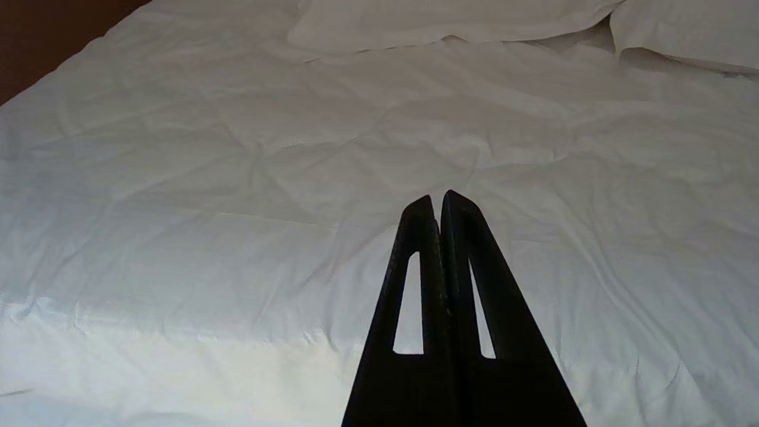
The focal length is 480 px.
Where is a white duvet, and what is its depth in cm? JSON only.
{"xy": [171, 198], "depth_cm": 60.5}
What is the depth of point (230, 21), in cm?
101.3
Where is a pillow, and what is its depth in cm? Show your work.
Position in the image: (384, 5)
Edge pixels: (300, 7), (614, 7)
Size in the image = 614 - 300 = 314 px
True size ≈ 58.8 cm
Distance = focal length · true size / size in the image = 480 · 58.8 / 314 = 89.9 cm
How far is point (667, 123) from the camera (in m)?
0.69
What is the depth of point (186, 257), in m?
0.54
